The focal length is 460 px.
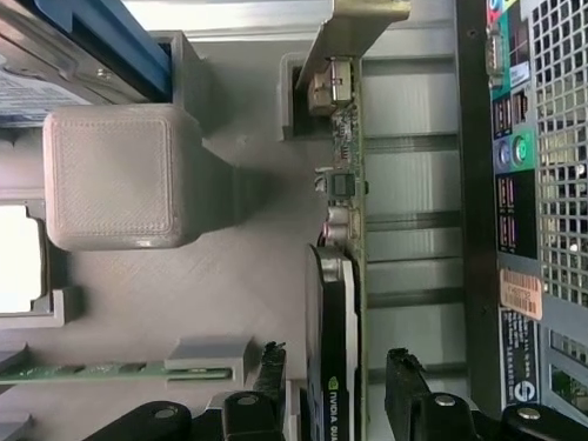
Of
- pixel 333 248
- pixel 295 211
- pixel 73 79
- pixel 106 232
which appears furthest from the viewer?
pixel 295 211

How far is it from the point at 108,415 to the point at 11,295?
0.075m

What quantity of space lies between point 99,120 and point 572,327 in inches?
6.41

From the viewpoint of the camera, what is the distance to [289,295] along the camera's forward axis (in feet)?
0.765

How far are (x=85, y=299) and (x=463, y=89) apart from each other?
210 mm

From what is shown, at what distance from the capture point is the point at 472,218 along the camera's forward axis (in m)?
0.218

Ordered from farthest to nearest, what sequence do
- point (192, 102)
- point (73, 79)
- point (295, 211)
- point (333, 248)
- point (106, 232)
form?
point (295, 211), point (192, 102), point (333, 248), point (73, 79), point (106, 232)

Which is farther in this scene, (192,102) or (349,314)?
(192,102)

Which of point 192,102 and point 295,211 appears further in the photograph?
point 295,211

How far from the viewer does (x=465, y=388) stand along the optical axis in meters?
0.233

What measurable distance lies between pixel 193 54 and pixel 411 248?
0.457 ft

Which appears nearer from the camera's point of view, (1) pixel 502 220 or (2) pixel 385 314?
(1) pixel 502 220

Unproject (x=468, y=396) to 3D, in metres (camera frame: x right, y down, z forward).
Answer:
(0.088, 0.089, 0.227)

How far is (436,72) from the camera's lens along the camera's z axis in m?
0.232

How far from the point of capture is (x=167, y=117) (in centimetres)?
9.1

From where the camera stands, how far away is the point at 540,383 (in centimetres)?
21.8

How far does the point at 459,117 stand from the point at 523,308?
0.093 m

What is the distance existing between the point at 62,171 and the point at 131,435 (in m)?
0.053

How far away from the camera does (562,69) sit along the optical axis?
0.157 metres

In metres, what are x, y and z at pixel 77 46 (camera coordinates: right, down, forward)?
(-0.057, -0.046, 0.125)

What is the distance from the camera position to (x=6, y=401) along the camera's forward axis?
23.5 cm

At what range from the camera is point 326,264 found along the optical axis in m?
0.160

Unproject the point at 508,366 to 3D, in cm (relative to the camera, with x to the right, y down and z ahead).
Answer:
(10.5, 7.1, 21.9)
